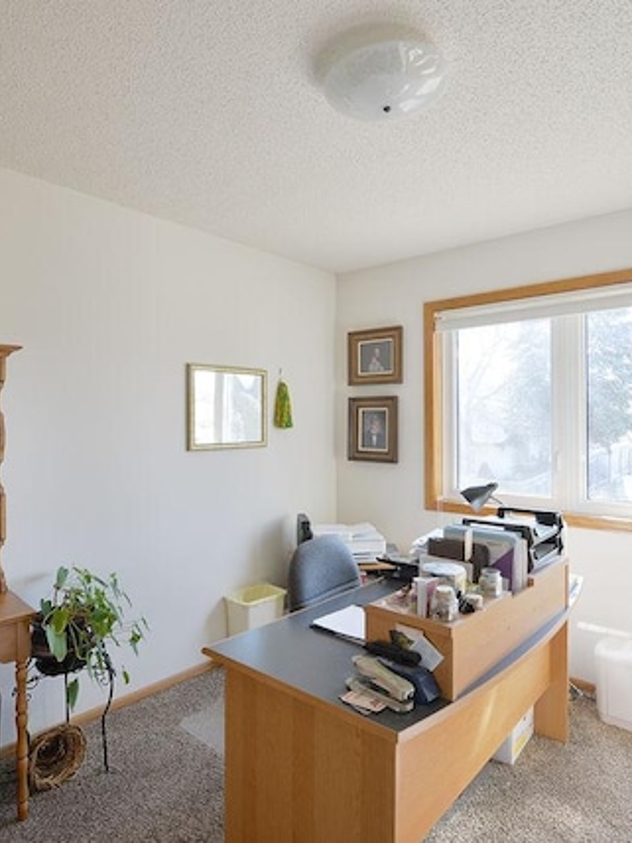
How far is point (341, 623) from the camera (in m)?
1.807
